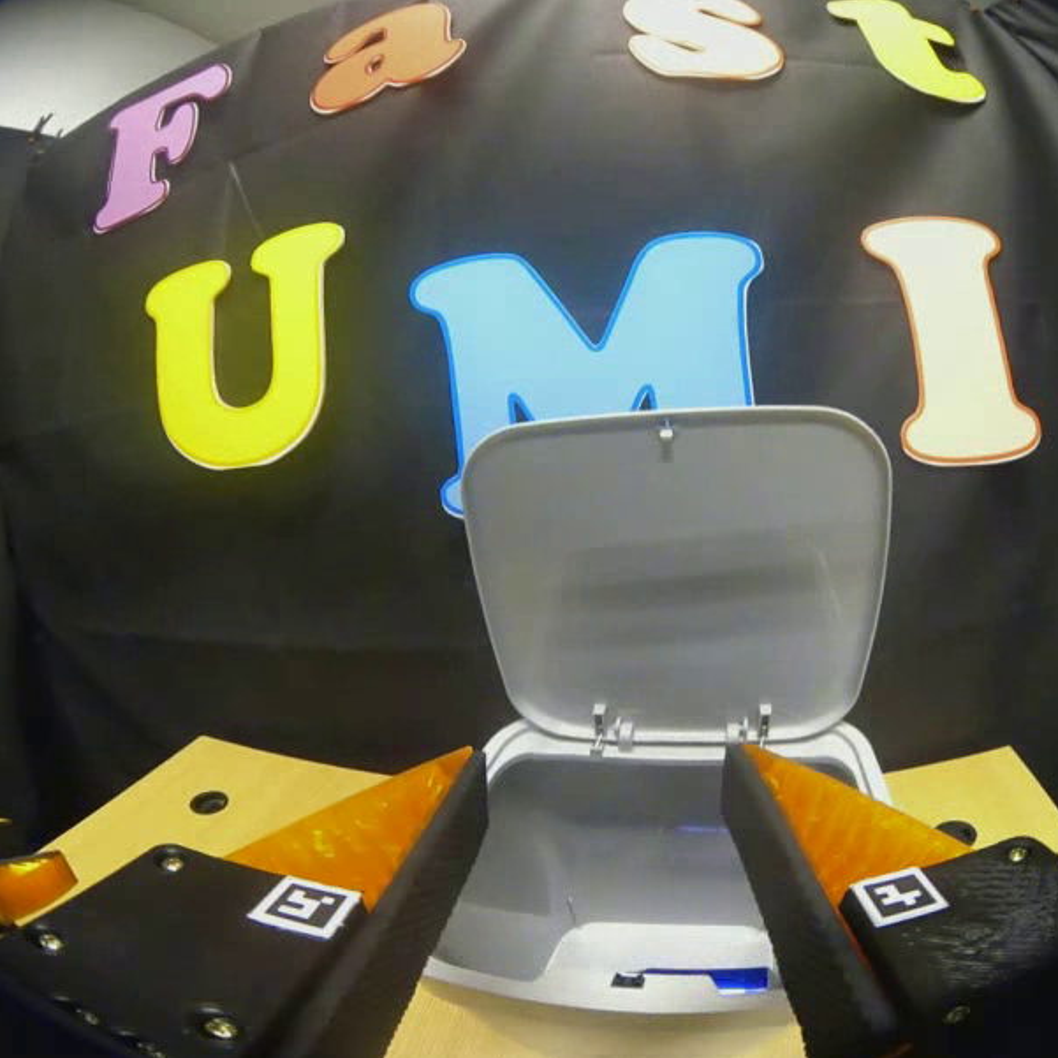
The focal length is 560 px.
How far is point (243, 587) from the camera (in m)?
0.586
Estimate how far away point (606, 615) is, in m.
0.280
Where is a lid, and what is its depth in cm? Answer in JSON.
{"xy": [676, 525], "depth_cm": 25.6}
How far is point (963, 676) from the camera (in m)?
0.571
